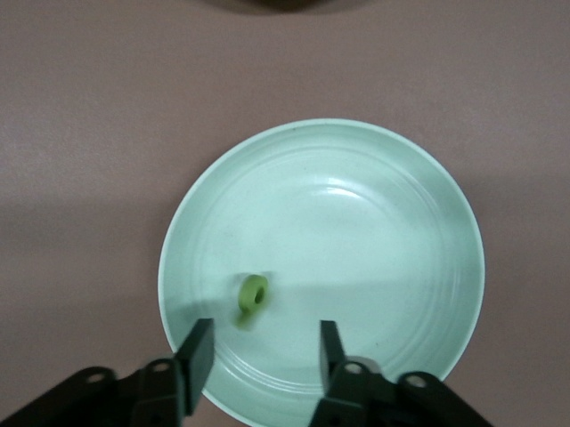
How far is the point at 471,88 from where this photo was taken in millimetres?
226

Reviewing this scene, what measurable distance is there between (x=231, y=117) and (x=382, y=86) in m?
0.099

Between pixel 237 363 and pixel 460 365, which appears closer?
pixel 237 363

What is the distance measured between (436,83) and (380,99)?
0.128 feet

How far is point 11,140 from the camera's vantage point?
0.205 metres

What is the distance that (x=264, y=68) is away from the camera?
21.3 cm

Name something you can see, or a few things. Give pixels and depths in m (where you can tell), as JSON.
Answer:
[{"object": "plate", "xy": [392, 266], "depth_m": 0.228}, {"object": "little green ring letter", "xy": [253, 296]}]

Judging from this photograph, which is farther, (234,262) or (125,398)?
(234,262)

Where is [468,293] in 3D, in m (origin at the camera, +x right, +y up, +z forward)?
(0.114, -0.048, 0.218)

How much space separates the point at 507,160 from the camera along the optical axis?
23.4 centimetres

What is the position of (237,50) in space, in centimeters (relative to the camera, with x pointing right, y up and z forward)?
(-3.1, 10.2, 21.0)

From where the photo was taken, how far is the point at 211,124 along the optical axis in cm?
21.4

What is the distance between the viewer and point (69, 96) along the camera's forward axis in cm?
20.5

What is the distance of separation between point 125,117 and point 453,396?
8.50 inches

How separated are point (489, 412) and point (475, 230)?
150 mm

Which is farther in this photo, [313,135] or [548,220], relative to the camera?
[548,220]

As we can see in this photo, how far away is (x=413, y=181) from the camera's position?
0.700 feet

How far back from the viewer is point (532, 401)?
10.15 inches
